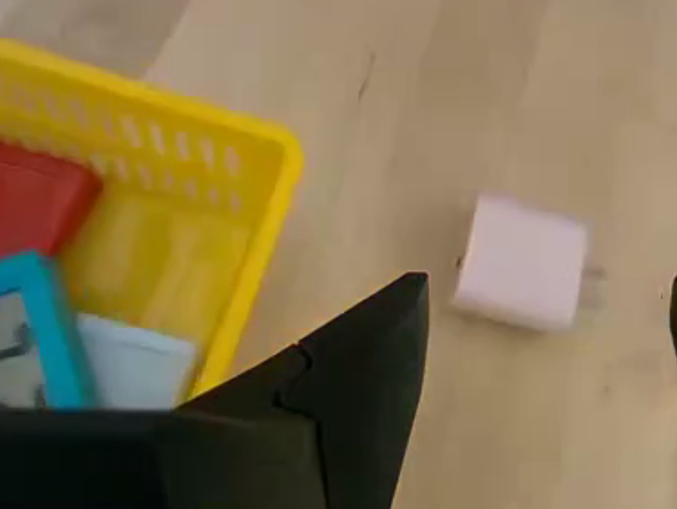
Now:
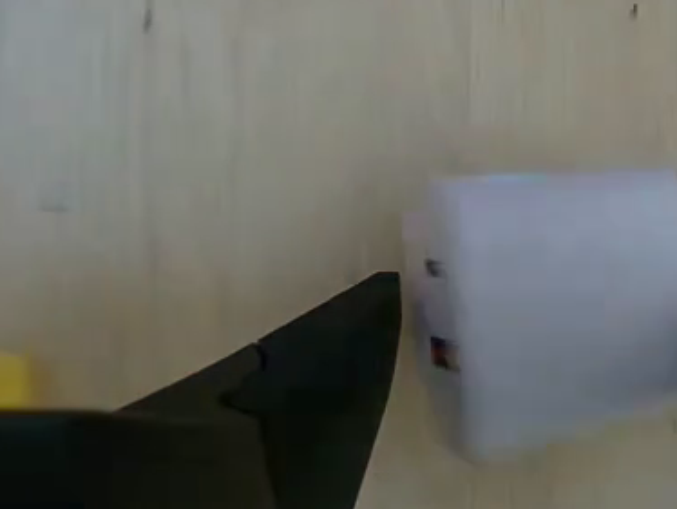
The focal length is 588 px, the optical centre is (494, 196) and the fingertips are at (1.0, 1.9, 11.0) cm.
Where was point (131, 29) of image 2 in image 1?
[350, 96]
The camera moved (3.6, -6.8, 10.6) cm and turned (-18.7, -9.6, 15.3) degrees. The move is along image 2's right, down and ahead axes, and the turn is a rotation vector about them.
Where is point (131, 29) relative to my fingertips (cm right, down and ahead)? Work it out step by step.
In image 1: (350, 96)
Lens distortion: small
Corrected for the turn = (350, 96) rotated by (18.7, 9.6, -15.3) degrees = (392, -78)
Parallax in x = 392 - 131 = 261 px
Pixels from centre = 392 - 494 = -102 px
Depth = (focal length * move right - pixels from centre * move ahead) / parallax = (588 * 3.6 - (-102) * 10.6) / 261 = (2116.8 - (-1081.2)) / 261 = 3198 / 261 = 12.3 cm
Right of the camera = (x - centre x) * depth / focal length = (131 - 494) * 12.3 / 588 = -7.6 cm
Down from the camera = (y - centre y) * depth / focal length = (29 - 196) * 12.3 / 588 = -3.5 cm
Offset = (right, down, depth) - fingertips = (-7.6, -3.5, 12.3) - (1.0, 1.9, 11.0) = (-8.6, -5.4, 1.3) cm
Between the fingers? no
